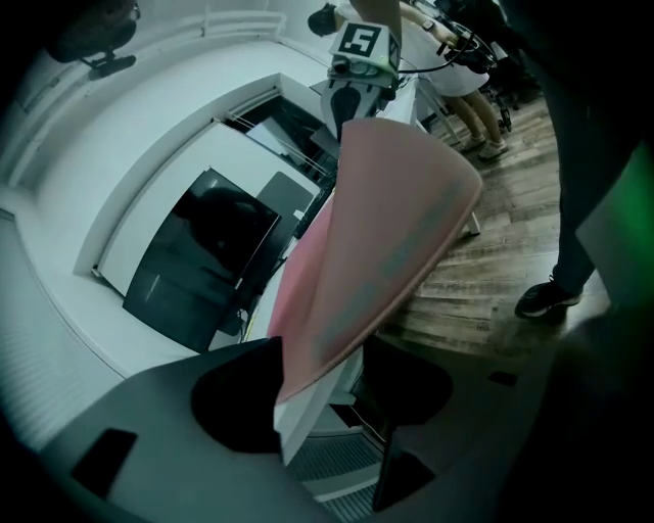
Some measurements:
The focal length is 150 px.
range to pixel x=235, y=134: 32.8 inches.
pixel x=290, y=221/pixel x=291, y=143 closer to camera: Pixel x=290, y=221.
distance from camera to pixel x=253, y=264: 22.2 inches.
farther of pixel x=331, y=119 and pixel x=288, y=153: Pixel x=288, y=153.
camera range to pixel x=301, y=143: 50.1 inches.
d(pixel x=331, y=119, pixel x=288, y=153): 47.6 inches.
straight-line distance pixel x=301, y=143 to pixel x=235, y=134: 25.6 inches.
